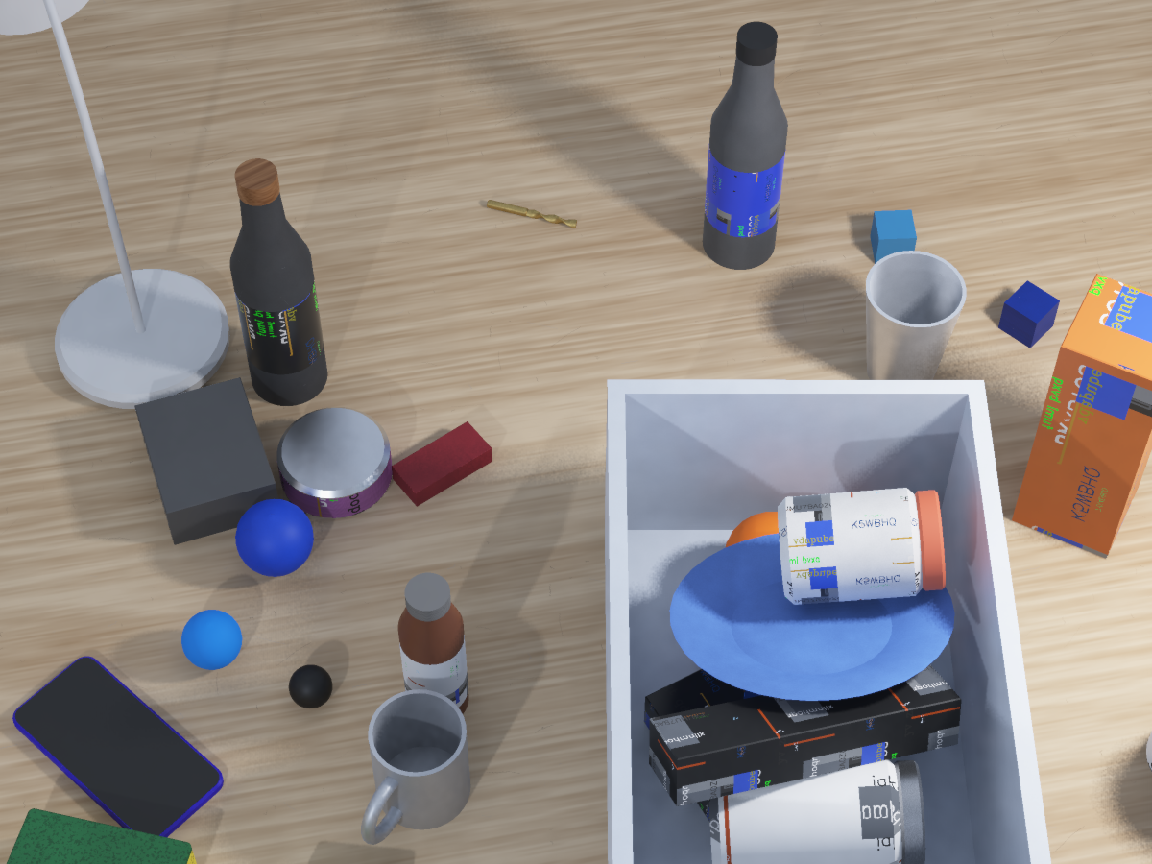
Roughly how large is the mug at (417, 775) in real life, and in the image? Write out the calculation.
Physical size: about 9.7 cm
Edge pixels: (414, 829), (424, 690)
Size in pixels = sqrt((424 - 414)^2 + (829 - 690)^2) = 139 px
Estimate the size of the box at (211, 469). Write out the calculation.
Physical size: about 11.3 cm
Edge pixels: (188, 390), (229, 529)
Size in pixels = sqrt((229 - 188)^2 + (529 - 390)^2) = 145 px
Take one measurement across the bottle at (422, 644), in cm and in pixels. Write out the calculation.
Physical size: about 4.2 cm
Edge pixels: (400, 646), (463, 642)
Size in pixels = sqrt((463 - 400)^2 + (646 - 642)^2) = 63 px
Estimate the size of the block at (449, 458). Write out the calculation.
Physical size: about 7.5 cm
Edge pixels: (401, 488), (483, 438)
Size in pixels = sqrt((483 - 401)^2 + (488 - 438)^2) = 96 px
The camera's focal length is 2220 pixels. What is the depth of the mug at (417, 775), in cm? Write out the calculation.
Depth = focal length * physical size / size in pixels = 2220 * 9.7 / 139 = 154.9 cm
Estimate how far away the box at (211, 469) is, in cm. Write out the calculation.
Depth = focal length * physical size / size in pixels = 2220 * 11.3 / 145 = 173.0 cm
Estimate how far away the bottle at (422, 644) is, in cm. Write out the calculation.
Depth = focal length * physical size / size in pixels = 2220 * 4.2 / 63 = 148.0 cm
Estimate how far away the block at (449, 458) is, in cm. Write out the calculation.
Depth = focal length * physical size / size in pixels = 2220 * 7.5 / 96 = 173.4 cm
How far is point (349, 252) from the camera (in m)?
1.827
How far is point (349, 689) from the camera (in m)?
1.581
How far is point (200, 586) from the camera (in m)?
1.633
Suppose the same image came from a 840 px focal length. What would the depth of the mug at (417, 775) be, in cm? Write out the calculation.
Depth = focal length * physical size / size in pixels = 840 * 9.7 / 139 = 58.6 cm
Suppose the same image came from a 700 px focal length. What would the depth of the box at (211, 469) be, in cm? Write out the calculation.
Depth = focal length * physical size / size in pixels = 700 * 11.3 / 145 = 54.6 cm
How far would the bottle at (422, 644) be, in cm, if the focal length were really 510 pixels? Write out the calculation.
Depth = focal length * physical size / size in pixels = 510 * 4.2 / 63 = 34.0 cm
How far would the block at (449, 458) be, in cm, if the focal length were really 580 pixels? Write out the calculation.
Depth = focal length * physical size / size in pixels = 580 * 7.5 / 96 = 45.3 cm
